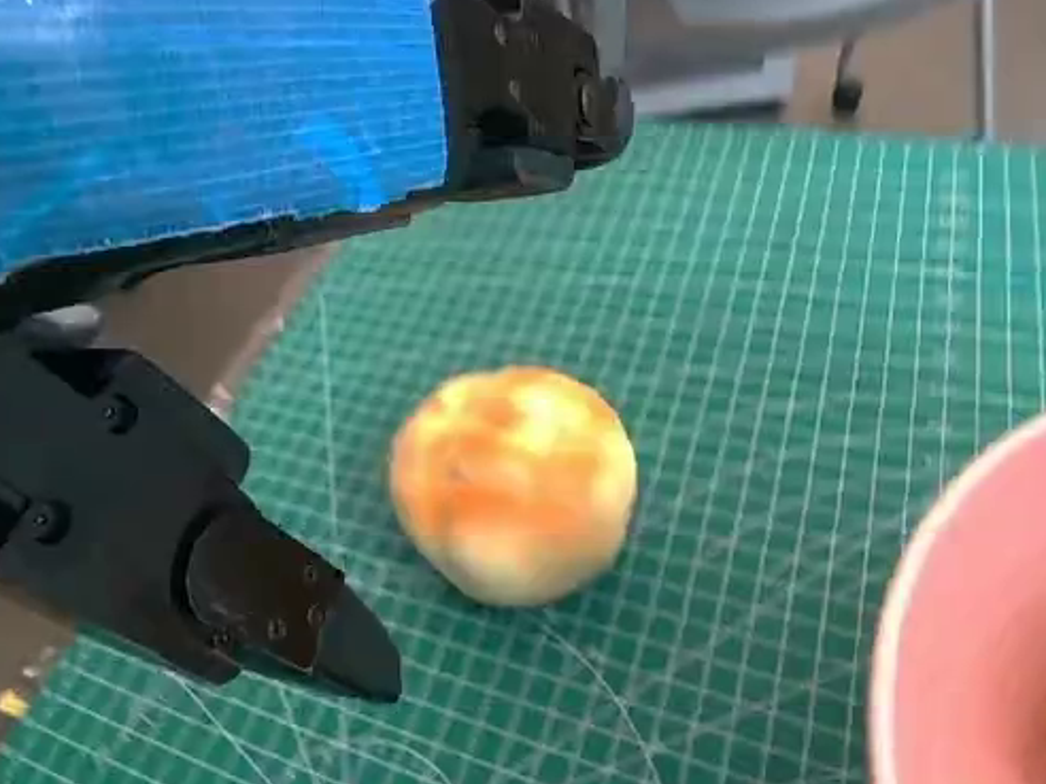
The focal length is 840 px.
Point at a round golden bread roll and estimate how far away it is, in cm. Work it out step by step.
Position in the image: (513, 462)
Opposite edges: (392, 486), (634, 486)
Size in pixels = 634 - 392 = 242 px
True size ≈ 7.5 cm
Distance from the camera = focal length × true size / size in pixels = 840 × 7.5 / 242 = 26.0 cm
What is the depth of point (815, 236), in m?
0.345
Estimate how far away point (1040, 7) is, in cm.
155.4
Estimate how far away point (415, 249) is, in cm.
38.8
